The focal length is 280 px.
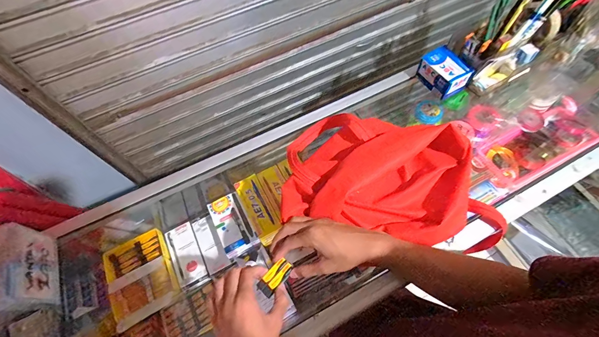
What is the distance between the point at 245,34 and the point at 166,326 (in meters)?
0.728

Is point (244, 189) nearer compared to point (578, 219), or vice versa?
point (244, 189)

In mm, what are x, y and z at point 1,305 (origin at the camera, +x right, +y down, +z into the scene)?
(-408, 188, 383)

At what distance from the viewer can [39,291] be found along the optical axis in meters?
0.418

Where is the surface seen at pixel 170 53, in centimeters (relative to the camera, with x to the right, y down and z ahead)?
(-32.8, -29.2, 70.8)

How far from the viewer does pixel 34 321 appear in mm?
400

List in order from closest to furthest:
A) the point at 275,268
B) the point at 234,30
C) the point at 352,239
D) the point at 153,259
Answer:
1. the point at 352,239
2. the point at 275,268
3. the point at 153,259
4. the point at 234,30

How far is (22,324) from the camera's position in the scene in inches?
15.47

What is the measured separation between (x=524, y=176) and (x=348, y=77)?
0.645 m

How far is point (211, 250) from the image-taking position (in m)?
0.664

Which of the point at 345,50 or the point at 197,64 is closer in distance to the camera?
the point at 197,64

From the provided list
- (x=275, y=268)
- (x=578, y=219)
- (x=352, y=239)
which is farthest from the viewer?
(x=578, y=219)

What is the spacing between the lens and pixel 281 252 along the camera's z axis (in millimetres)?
443

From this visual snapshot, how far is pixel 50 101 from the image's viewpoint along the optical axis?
0.644 meters

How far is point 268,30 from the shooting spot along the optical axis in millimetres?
762

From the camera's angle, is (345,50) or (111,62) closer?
(111,62)

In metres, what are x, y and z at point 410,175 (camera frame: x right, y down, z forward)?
(0.198, 0.013, 0.495)

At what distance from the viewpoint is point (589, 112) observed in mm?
778

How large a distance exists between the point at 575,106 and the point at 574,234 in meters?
0.528

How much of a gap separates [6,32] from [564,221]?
1649 millimetres

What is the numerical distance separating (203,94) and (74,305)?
61.1 cm

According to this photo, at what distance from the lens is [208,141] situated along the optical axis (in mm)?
1021

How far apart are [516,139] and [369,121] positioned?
51.6 cm
